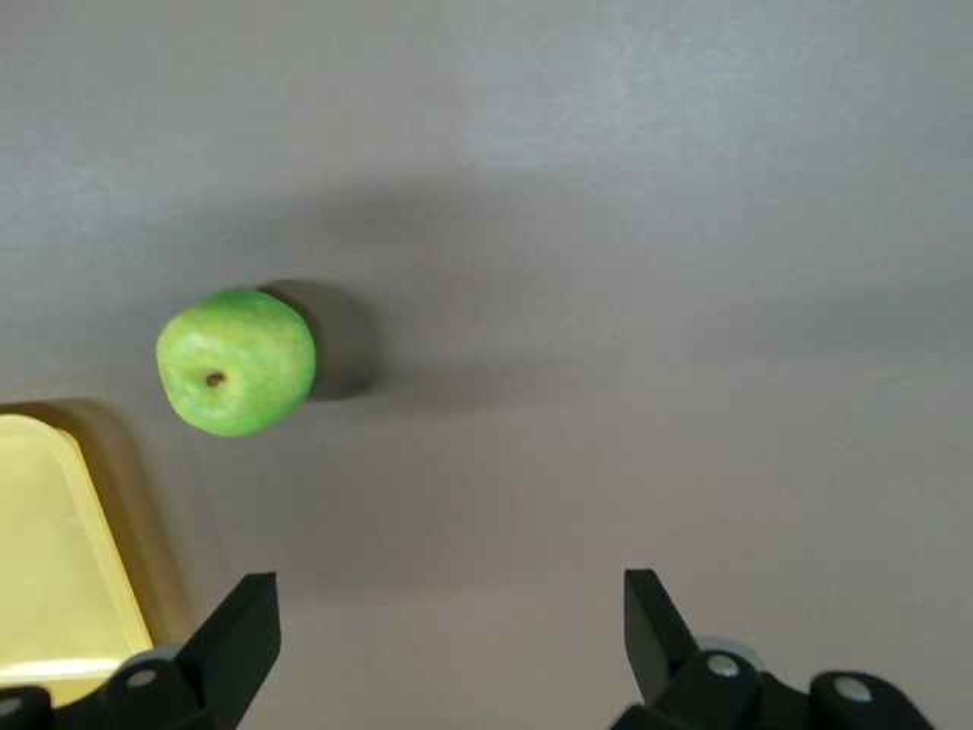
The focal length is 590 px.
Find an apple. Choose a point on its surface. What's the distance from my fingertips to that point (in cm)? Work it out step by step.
Where the fingertips would meet: at (451, 581), depth ≈ 16.4 cm
Apple: at (234, 353), depth ≈ 30.0 cm
Ahead = object depth - fingertip depth = 30.0 - 16.4 = 13.6 cm
Right of the fingertips ≈ -12.0 cm
Down from the fingertips ≈ -6.7 cm
Distance = sqrt(ahead^2 + right^2 + down^2) = sqrt(13.6^2 + (-12.0)^2 + (-6.7)^2) = 19.3 cm
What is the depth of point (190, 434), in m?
0.395
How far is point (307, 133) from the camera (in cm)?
32.5
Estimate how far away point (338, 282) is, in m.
0.354
